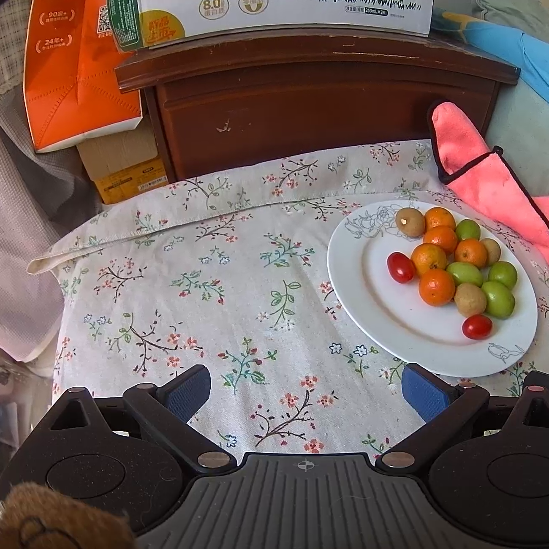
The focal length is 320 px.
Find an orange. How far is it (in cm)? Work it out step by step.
Location: (436, 284)
Edge pixels: (437, 269), (437, 306)
Span in pixels = 306 − 269 = 37 px
Physical span ≈ 2.9 cm
Distance from the camera = focal length × physical span / span in pixels = 320 × 2.9 / 37 = 25.1 cm
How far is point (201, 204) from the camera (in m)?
0.306
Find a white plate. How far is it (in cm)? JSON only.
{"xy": [417, 332], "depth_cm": 22.9}
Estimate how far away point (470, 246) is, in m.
0.259
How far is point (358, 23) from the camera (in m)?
0.261
